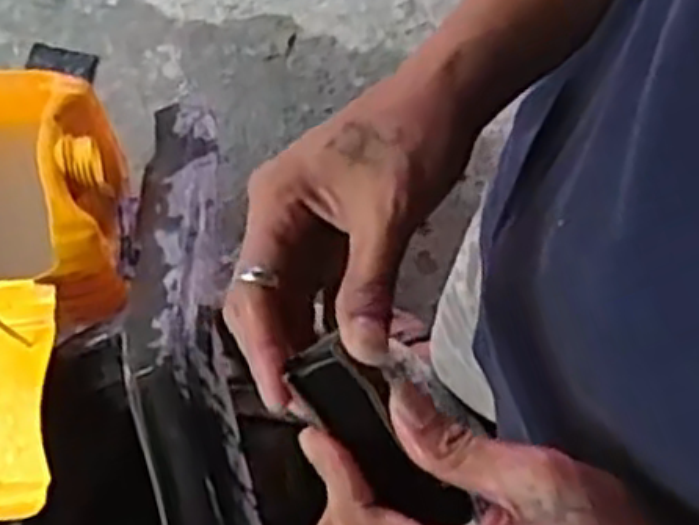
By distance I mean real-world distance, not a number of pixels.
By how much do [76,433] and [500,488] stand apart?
2.439 ft

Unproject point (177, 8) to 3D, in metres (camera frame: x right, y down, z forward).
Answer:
(-0.294, -0.435, 1.719)

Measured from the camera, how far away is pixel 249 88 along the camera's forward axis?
164.8cm

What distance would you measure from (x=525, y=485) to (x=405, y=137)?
0.457 feet

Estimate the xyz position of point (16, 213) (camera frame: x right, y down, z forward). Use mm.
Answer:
(-391, -57, 1186)

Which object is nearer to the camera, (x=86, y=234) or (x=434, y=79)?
(x=434, y=79)

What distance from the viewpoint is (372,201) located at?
392 millimetres

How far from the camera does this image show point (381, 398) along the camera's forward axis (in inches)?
14.77

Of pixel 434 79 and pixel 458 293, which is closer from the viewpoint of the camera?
pixel 434 79

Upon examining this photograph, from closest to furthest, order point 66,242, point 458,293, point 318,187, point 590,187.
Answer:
point 590,187 → point 318,187 → point 458,293 → point 66,242

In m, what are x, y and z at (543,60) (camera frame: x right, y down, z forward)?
(0.085, -0.088, 0.440)

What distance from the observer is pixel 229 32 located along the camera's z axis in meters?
1.690

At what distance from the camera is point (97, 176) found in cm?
104.9

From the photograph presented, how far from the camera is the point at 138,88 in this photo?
1.691m

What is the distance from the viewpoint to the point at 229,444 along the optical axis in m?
0.943

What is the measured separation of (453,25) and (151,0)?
1402mm

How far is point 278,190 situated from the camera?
40.0 centimetres

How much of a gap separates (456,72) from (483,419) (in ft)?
2.022

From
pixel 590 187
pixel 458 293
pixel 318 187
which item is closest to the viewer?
pixel 590 187

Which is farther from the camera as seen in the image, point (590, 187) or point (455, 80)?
point (455, 80)

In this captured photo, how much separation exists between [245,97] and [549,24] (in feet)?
4.103

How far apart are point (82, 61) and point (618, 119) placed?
1.482m

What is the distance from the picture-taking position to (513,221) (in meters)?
0.456
